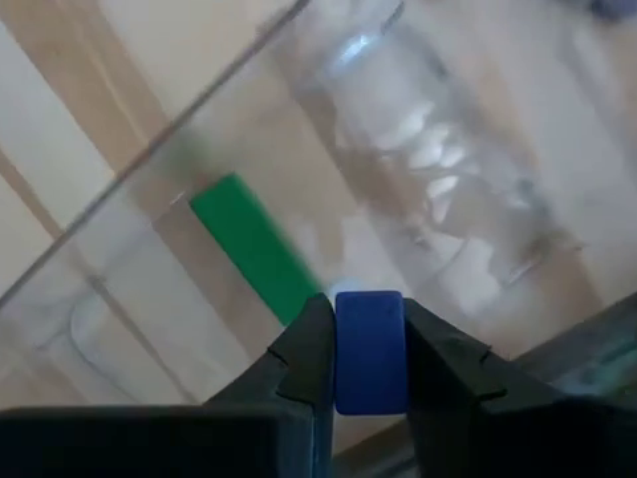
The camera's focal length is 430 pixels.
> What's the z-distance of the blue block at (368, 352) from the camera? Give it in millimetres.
87 millimetres
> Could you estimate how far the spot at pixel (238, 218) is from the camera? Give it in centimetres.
19.3 centimetres
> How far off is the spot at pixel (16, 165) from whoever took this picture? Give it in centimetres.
19.8 centimetres
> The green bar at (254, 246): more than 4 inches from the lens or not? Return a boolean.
true
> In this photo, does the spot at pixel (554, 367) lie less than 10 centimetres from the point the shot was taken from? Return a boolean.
false
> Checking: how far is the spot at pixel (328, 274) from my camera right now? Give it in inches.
8.7 inches
